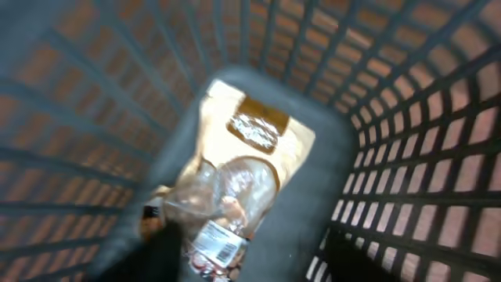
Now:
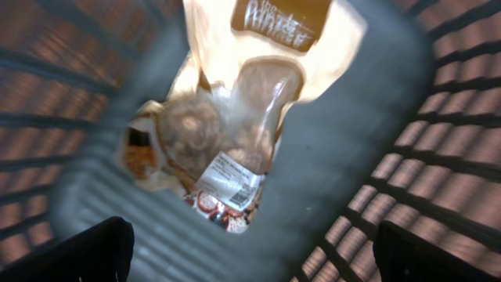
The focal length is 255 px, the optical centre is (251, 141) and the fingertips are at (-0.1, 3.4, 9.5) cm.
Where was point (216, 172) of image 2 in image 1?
[206, 235]
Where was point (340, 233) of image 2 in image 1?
[314, 269]
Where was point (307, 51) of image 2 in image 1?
[272, 152]
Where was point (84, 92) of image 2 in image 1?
[119, 187]
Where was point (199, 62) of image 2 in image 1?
[201, 156]
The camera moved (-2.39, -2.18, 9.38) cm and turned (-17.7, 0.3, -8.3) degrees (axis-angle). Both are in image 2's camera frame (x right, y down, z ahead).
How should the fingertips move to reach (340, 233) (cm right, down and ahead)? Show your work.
Match in image 1: (314, 269)
Lens distortion: small
With the camera's turn undone = (314, 269) rotated by (17.7, -0.3, 8.3) degrees = (295, 188)
Disparity in x = 295 − 340 = -45 px
Pixels from centre = 295 − 251 = 44 px
Depth = (focal length × move right − pixels from centre × move ahead) ÷ disparity = (255 × (-2.39) − 44 × 9.38) ÷ (-45) = (-609.45 − 412.72) ÷ (-45) = -1022.17 ÷ (-45) = 22.7 cm
Right of the camera = (x − centre x) × depth ÷ focal length = (340 − 251) × 22.7 ÷ 255 = 7.9 cm
Down from the camera = (y − centre y) × depth ÷ focal length = (233 − 141) × 22.7 ÷ 255 = 8.2 cm
Offset = (right, down, depth) − fingertips = (7.9, 8.2, 22.7) − (-0.1, 3.4, 9.5) = (8.0, 4.8, 13.2) cm
Between the fingers? no
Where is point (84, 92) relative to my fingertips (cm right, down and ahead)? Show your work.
Match in image 1: (119, 187)
Lens distortion: small
With the camera's turn undone = (119, 187) rotated by (17.7, -0.3, 8.3) degrees = (117, 88)
Disparity in x = 117 − 84 = 33 px
Pixels from centre = 117 − 251 = -134 px
Depth = (focal length × move right − pixels from centre × move ahead) ÷ disparity = (255 × (-2.39) − (-134) × 9.38) ÷ 33 = (-609.45 − (-1256.92)) ÷ 33 = 647.47 ÷ 33 = 19.6 cm
Right of the camera ≈ -13.0 cm
Down from the camera ≈ -3.9 cm
Offset = (right, down, depth) − fingertips = (-13.0, -3.9, 19.6) − (-0.1, 3.4, 9.5) = (-12.9, -7.3, 10.1) cm
Between the fingers? no
